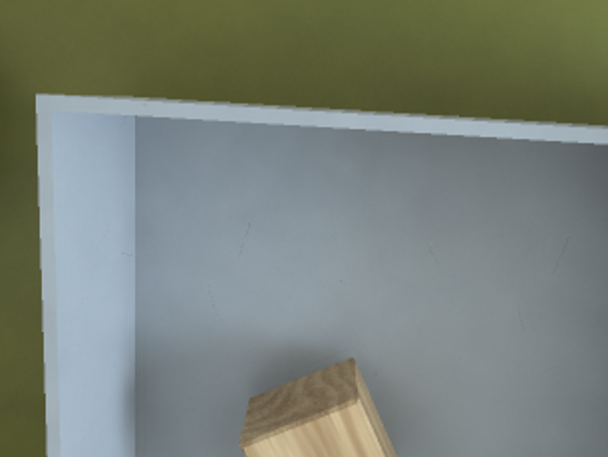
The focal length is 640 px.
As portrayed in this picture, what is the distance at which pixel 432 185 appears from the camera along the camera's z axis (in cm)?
25.9

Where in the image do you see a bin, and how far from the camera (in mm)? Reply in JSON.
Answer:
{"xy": [489, 362], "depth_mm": 273}

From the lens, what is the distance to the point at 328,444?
9.33 inches

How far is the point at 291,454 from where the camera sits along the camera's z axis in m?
0.238

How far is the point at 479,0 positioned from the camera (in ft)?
0.812

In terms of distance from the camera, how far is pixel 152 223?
0.867ft

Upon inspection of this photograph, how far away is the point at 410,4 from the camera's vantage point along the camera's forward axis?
24.8 centimetres

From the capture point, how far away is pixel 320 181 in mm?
259

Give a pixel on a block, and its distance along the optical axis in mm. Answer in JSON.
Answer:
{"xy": [322, 446], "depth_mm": 237}

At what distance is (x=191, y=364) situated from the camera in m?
0.276
